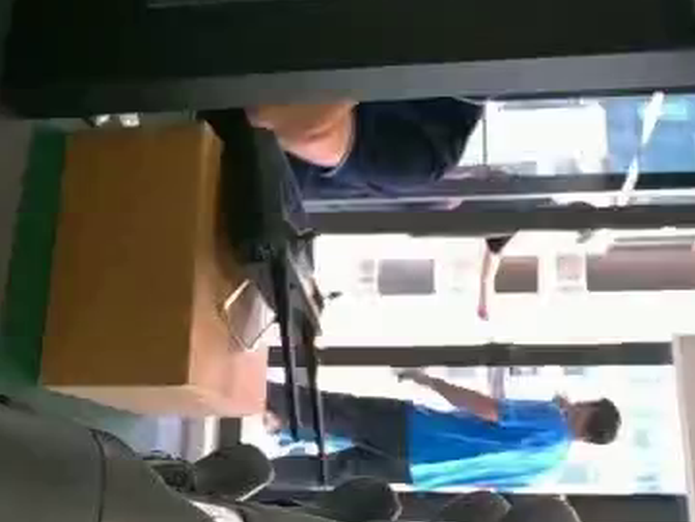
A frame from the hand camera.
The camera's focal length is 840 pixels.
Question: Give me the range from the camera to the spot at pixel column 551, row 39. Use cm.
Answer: Somewhere near 46.4 cm.

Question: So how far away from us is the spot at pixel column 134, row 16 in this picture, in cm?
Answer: It's roughly 51.5 cm from the lens.

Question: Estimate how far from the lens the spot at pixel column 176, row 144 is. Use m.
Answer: 0.636 m or so.

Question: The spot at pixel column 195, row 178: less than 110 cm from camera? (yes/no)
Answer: Yes.

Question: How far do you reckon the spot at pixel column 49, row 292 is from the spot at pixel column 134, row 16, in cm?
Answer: Around 22.4 cm.

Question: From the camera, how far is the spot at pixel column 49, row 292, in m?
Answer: Close to 0.624 m.

